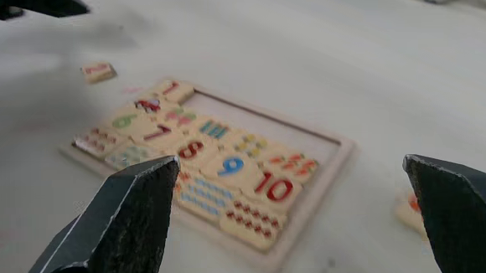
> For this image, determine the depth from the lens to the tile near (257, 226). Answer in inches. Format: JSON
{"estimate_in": 7.7}
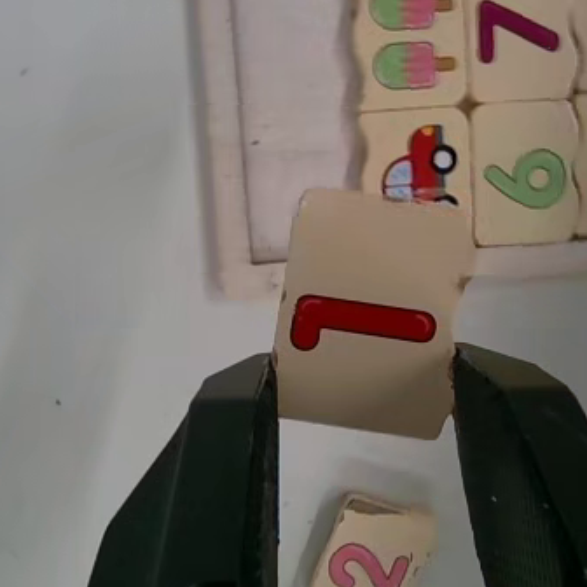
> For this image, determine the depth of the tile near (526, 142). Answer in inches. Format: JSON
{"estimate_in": 6.9}
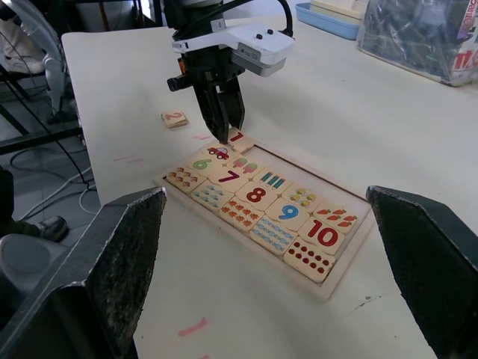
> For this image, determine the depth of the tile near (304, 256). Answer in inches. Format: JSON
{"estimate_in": 9.2}
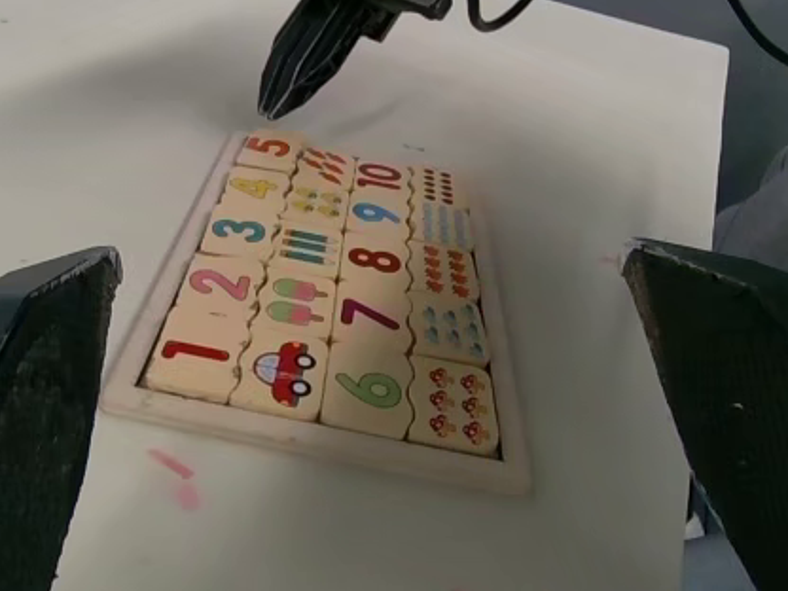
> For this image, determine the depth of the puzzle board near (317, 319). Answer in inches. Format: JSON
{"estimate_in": 10.3}
